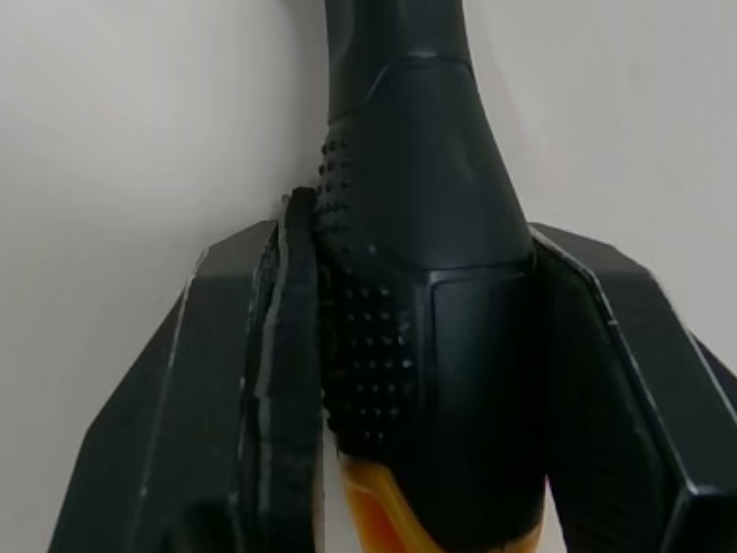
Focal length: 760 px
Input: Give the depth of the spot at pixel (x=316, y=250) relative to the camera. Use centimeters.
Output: It's about 8.6 cm away.
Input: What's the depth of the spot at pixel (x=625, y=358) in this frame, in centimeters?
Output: Roughly 6.4 cm from the viewpoint.
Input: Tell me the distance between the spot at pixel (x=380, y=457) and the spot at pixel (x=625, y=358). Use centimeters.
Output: That's roughly 3.0 cm.
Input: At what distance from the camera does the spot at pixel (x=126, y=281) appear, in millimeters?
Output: It's roughly 103 mm from the lens.
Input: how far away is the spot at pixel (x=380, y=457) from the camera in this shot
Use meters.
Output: Close to 0.082 m.
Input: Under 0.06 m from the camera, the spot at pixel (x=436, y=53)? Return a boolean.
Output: false
